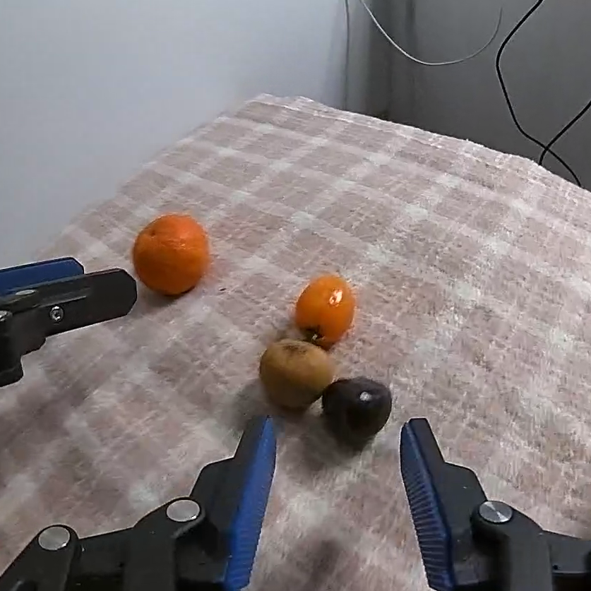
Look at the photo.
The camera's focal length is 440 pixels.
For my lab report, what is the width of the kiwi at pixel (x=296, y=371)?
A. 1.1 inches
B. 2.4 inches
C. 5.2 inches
A
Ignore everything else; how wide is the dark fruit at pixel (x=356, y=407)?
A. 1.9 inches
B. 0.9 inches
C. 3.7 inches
B
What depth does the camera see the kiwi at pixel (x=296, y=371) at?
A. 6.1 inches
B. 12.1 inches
A
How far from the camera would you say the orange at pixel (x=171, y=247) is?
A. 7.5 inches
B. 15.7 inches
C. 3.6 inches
A
